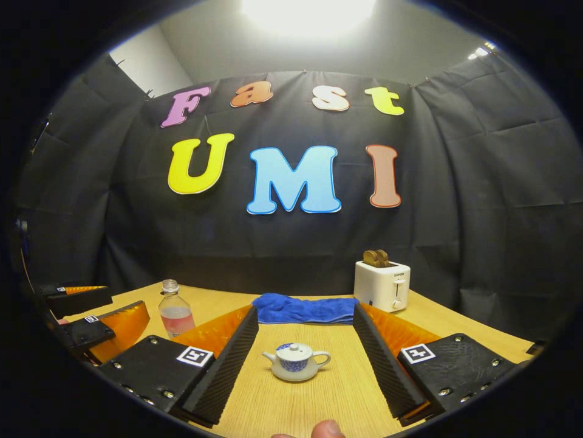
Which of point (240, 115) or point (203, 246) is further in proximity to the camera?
point (240, 115)

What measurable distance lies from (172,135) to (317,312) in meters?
1.09

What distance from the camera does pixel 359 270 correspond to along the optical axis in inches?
24.22

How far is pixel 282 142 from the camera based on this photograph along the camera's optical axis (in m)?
0.75

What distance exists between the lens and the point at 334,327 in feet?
1.39

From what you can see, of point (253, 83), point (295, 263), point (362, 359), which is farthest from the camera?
point (253, 83)

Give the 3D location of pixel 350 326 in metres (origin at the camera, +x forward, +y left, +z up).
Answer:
(0.419, -0.151, -0.319)

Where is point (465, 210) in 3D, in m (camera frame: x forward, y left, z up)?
(0.567, -0.727, 0.051)

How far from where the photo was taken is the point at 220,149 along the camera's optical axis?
74.1cm

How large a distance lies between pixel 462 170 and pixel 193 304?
1.25 meters

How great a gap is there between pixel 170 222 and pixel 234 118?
61.2 centimetres

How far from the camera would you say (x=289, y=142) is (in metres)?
0.75

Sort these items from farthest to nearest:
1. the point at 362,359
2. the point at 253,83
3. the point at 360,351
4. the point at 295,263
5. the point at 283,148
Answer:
1. the point at 253,83
2. the point at 283,148
3. the point at 295,263
4. the point at 360,351
5. the point at 362,359

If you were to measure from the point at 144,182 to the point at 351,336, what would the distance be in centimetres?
107.1

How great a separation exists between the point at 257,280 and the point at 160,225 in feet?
1.68

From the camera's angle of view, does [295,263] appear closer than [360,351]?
No

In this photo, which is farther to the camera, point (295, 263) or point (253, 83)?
point (253, 83)

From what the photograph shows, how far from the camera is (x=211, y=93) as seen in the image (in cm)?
82.3

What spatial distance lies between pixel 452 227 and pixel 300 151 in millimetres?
754

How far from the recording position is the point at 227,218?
0.72 m

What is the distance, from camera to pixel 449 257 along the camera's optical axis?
0.61 m

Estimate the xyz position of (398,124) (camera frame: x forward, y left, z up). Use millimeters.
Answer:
(737, -509, 533)

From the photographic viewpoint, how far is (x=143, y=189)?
72.9 cm
